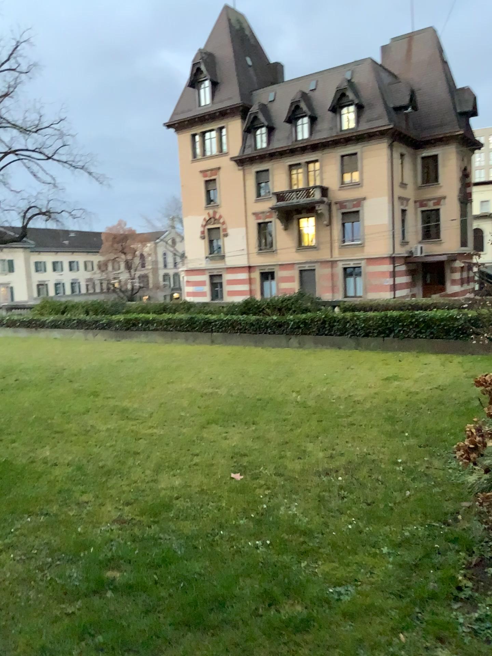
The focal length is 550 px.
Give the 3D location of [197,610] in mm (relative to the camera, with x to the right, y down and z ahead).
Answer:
(-218, 1325, 2502)

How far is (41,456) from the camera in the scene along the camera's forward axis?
4871 millimetres

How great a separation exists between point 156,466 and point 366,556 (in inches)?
82.8

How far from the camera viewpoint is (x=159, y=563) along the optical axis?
2.93 metres

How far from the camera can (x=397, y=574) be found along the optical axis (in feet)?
8.69

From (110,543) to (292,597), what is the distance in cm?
121

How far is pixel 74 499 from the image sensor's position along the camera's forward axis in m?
3.89

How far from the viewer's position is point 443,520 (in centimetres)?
317

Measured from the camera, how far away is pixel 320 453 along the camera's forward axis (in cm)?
449

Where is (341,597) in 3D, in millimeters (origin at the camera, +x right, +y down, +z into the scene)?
(440, 1267, 2504)

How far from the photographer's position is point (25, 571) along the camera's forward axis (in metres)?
2.95

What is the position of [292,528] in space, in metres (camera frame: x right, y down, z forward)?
(0.28, 1.23, 3.24)

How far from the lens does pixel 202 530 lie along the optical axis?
3285 mm

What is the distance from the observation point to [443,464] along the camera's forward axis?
13.3 ft
